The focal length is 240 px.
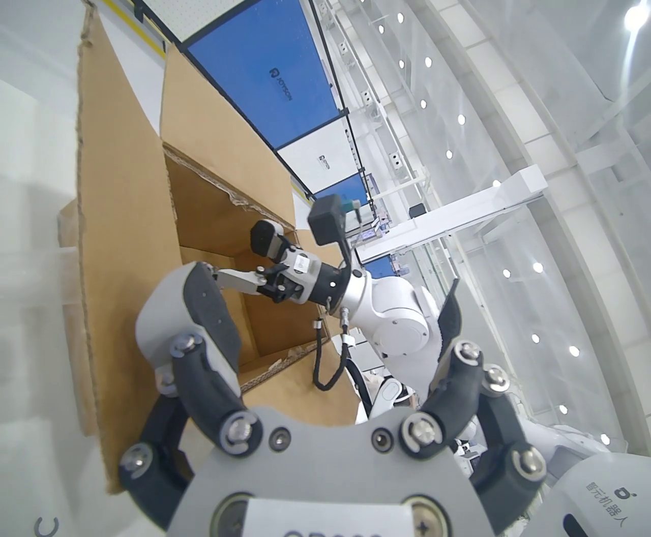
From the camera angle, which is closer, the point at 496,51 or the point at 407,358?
the point at 407,358

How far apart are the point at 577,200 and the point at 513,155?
1.402 metres

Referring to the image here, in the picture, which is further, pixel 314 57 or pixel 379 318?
pixel 314 57

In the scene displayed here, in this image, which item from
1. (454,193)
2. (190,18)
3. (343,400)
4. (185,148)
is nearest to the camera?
(185,148)

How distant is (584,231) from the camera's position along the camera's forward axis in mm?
3949

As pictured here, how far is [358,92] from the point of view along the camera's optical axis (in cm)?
561.2

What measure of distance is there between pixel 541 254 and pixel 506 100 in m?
3.054

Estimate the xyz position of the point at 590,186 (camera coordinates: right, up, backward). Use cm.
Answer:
(449.3, 143.4, -387.7)

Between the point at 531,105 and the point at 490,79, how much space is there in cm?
91.2

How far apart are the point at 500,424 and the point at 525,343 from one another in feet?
24.433

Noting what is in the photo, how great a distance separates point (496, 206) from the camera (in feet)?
15.480

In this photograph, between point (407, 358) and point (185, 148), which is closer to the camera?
point (185, 148)

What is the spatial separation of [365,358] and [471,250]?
4.625 meters

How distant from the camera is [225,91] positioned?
2176 millimetres

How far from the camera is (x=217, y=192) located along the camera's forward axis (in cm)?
30.1

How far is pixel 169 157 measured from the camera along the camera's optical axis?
0.753 feet

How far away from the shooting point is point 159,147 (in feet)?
0.665

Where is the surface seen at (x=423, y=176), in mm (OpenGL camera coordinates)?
(2320, 2344, -6162)

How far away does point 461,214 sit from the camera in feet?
17.007

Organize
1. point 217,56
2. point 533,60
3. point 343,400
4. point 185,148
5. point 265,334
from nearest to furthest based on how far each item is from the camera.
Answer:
point 185,148 → point 343,400 → point 265,334 → point 217,56 → point 533,60

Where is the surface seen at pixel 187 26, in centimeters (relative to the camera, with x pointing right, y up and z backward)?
(-105.8, 176.5, -162.2)

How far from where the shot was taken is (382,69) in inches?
245.44

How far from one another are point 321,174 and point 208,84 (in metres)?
3.708
